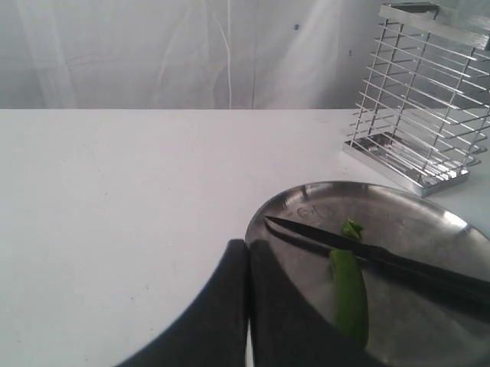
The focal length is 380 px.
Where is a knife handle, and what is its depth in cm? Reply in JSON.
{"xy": [453, 286], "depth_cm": 34.3}
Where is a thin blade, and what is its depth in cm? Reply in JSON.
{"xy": [329, 238], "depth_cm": 39.2}
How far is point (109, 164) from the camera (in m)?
0.52
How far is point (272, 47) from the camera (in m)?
0.76
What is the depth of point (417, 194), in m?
0.50
